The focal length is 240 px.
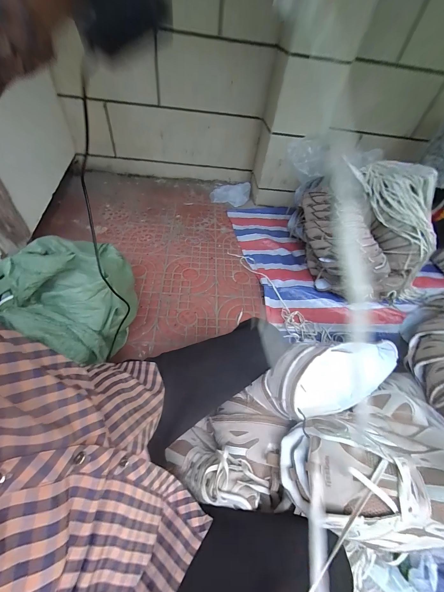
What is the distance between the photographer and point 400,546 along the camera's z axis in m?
0.311

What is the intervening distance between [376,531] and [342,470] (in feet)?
0.221

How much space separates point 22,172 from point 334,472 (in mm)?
2191

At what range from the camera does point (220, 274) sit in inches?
46.13

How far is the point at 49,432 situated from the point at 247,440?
1.076ft

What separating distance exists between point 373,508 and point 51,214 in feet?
5.416

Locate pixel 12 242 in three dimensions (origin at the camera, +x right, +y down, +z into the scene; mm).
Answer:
(-767, -197, 876)

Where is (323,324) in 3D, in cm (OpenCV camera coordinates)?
(44.2, 12.5, 103.6)

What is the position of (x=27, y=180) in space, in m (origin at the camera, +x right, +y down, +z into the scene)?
(-1.303, -0.773, 1.602)

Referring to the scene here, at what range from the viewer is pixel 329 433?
14.31 inches

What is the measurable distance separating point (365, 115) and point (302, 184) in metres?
0.451

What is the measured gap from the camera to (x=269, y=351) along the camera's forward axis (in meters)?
0.492

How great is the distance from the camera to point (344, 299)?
1.088 m

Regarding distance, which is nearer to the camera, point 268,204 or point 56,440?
point 56,440

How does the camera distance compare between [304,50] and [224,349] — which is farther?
[304,50]

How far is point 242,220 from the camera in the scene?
146.5 centimetres

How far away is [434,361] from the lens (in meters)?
0.496

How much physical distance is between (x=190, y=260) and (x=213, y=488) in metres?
0.968

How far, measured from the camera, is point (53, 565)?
0.178m

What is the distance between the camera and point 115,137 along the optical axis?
1449 mm

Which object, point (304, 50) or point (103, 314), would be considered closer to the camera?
point (103, 314)

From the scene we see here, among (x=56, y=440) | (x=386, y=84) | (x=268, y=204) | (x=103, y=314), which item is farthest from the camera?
(x=268, y=204)

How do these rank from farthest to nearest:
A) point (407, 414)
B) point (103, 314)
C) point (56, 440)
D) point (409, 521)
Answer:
point (103, 314)
point (407, 414)
point (409, 521)
point (56, 440)
